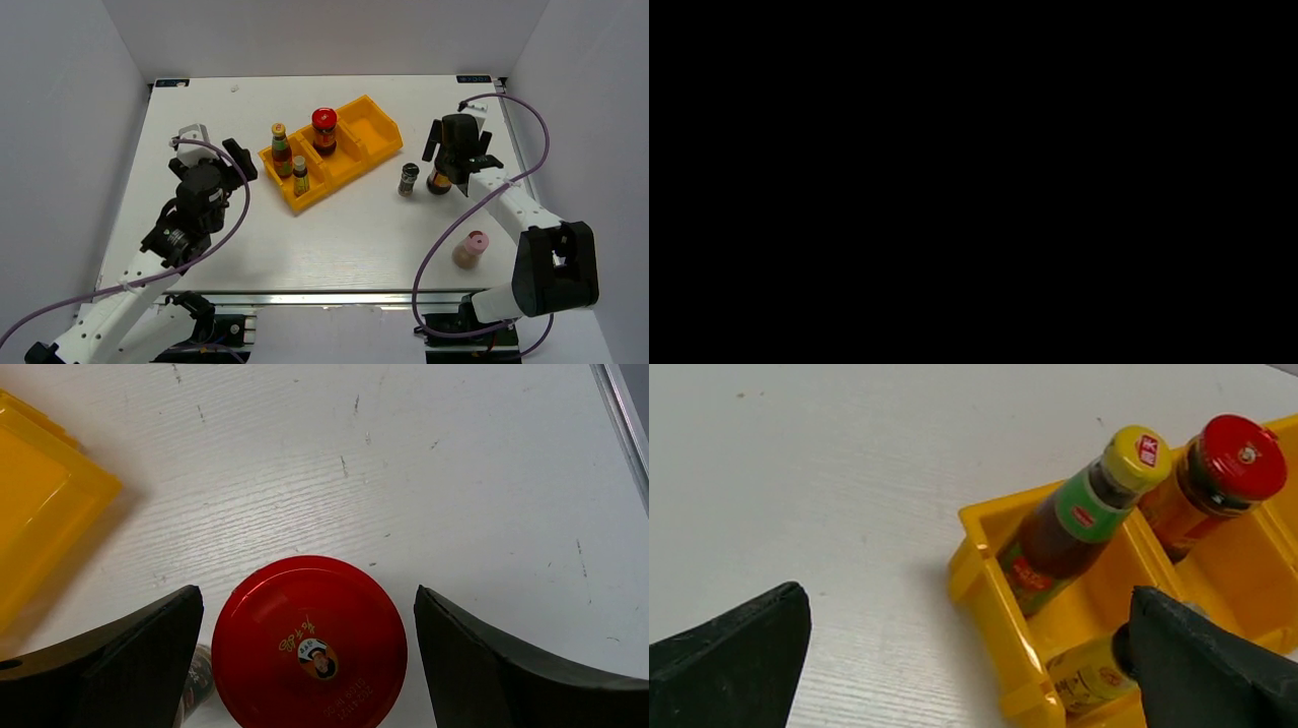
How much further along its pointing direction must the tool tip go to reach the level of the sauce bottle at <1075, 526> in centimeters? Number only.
12.4

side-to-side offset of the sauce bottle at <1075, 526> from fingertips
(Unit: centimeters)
5.3 right

